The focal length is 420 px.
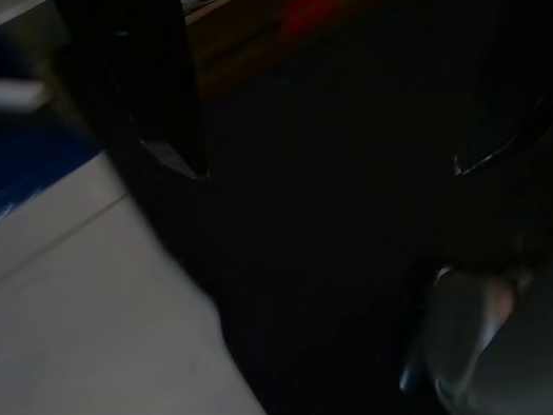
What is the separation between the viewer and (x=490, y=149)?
0.297 ft

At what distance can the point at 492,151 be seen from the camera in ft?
0.295

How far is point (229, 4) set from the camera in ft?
2.213

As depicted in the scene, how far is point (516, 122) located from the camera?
0.267 feet
